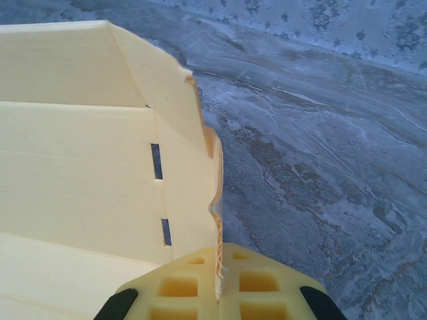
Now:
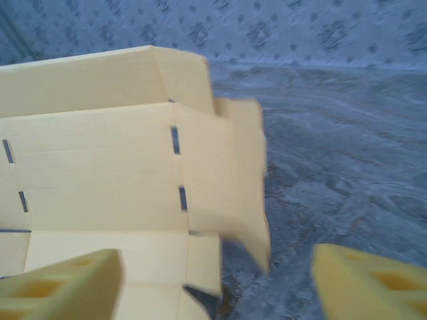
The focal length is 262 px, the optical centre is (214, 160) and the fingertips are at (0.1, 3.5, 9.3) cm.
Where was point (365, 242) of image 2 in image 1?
[412, 295]
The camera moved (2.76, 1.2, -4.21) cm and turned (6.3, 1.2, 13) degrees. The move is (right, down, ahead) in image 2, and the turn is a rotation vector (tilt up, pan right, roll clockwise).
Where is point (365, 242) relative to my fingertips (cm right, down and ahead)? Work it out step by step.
Match in image 1: (412, 295)
Lens distortion: small
Without the rotation = (412, 295) rotated by (-6.3, -1.2, -13) degrees = (443, 280)
Shift in x = 443 − 365 = 78 px
Pixels from centre = 443 − 214 = 229 px
Depth = (focal length × move right − pixels from centre × move ahead) ÷ shift = (262 × 2.76 − 229 × (-4.21)) ÷ 78 = (723.12 − (-964.09)) ÷ 78 = 1687.21 ÷ 78 = 21.6 cm
Right of the camera ≈ 12.6 cm
Down from the camera ≈ 6.9 cm
Offset = (right, down, depth) − fingertips = (12.6, 6.9, 21.6) − (0.1, 3.5, 9.3) = (12.5, 3.4, 12.3) cm
Would the fingertips close on that exact spot? no
